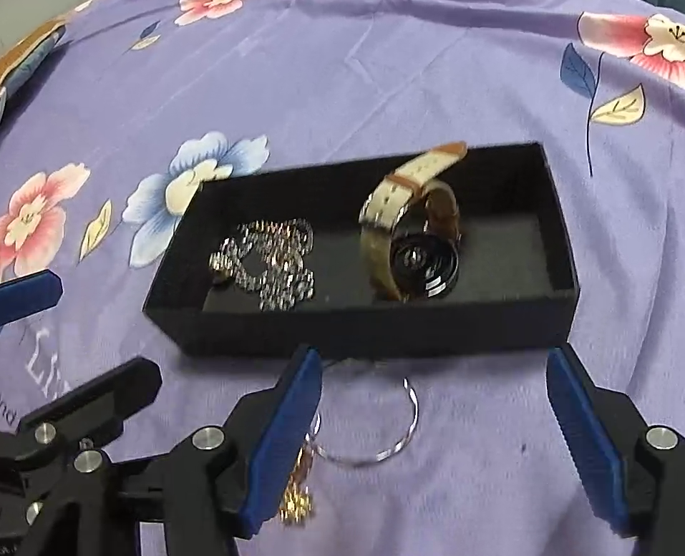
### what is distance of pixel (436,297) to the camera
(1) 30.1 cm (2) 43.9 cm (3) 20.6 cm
3

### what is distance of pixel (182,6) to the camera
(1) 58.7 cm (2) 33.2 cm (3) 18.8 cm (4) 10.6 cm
1

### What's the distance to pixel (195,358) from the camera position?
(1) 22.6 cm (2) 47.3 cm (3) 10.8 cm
1

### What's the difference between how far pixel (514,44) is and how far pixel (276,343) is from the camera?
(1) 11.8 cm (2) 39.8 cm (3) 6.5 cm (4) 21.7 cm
1

